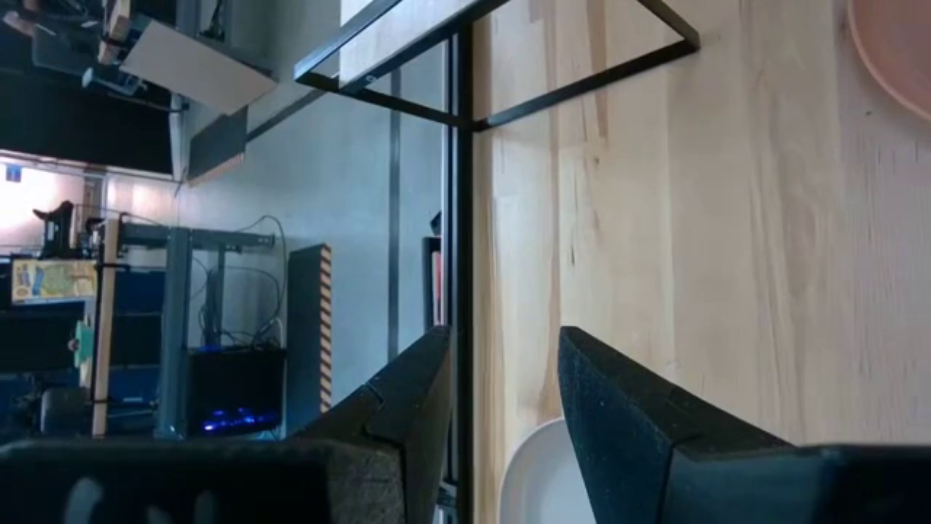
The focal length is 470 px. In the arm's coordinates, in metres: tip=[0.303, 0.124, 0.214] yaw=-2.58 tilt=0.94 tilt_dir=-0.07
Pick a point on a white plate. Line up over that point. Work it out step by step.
White plate: at (544, 497)
Spot straight below the gripper: (790, 339)
Error right in the image ~ -0.175 m
Error up in the image ~ -0.121 m
Image right, in the arm's axes = (cos(yaw), sin(yaw)) = (cos(-2.58), sin(-2.58)) = (-0.846, -0.533)
Image up, in the arm's axes = (-sin(yaw), cos(yaw)) = (0.533, -0.846)
Move = error right * image right + error up * image up = -0.175 * (-0.846, -0.533) + (-0.121) * (0.533, -0.846) = (0.084, 0.196) m
New position = tip + move = (0.303, 0.124) + (0.084, 0.196) = (0.387, 0.320) m
Distance to move = sqrt(0.084**2 + 0.196**2) = 0.213 m
Lined up before moving (within 0.02 m)? 0.213 >= 0.02, so no
